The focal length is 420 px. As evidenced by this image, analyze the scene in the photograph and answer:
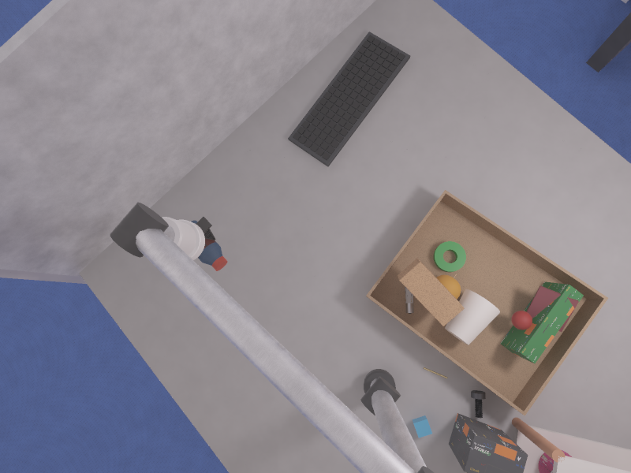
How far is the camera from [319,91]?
1109 millimetres

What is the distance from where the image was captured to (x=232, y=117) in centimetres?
107.1

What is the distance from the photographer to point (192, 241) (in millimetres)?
721

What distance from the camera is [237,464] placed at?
0.98m

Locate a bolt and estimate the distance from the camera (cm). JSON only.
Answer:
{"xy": [478, 402], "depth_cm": 91.9}

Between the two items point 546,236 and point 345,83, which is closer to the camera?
point 546,236

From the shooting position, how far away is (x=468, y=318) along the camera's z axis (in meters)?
0.89

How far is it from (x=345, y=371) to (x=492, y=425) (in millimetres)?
343

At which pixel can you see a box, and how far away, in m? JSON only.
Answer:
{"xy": [485, 448], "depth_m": 0.779}

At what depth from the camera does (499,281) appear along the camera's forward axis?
97.1cm

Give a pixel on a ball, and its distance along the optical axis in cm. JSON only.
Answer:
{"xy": [521, 320], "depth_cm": 87.1}

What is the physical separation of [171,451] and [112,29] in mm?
1695

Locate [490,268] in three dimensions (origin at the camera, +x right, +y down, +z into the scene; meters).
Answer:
(0.410, 0.075, 0.979)

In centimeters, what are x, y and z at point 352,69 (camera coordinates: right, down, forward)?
(9.7, -43.3, 108.8)

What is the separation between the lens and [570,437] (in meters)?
0.89

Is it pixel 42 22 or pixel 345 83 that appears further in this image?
pixel 345 83

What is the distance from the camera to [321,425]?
18.66 inches

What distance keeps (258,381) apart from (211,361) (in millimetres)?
126

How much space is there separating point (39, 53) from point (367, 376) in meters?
0.85

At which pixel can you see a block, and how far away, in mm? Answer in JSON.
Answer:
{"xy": [422, 426], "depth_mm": 917}

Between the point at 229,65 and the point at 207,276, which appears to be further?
the point at 229,65
